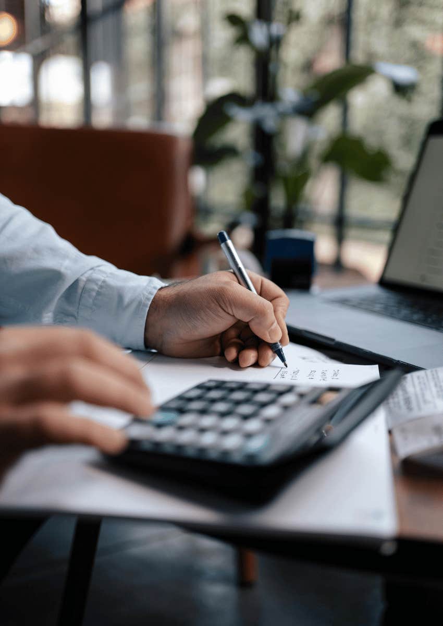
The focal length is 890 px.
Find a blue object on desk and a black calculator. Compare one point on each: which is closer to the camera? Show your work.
Blue object on desk: at (290, 257), depth ≈ 97.8 cm
Black calculator: at (248, 432), depth ≈ 51.4 cm
Depths: 51.4 < 97.8
Answer: black calculator
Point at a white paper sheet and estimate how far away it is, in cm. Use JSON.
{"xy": [217, 368], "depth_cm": 67.8}
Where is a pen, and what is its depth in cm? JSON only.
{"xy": [243, 279], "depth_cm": 73.9}
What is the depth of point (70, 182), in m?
1.466
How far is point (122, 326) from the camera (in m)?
0.729
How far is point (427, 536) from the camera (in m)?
0.483
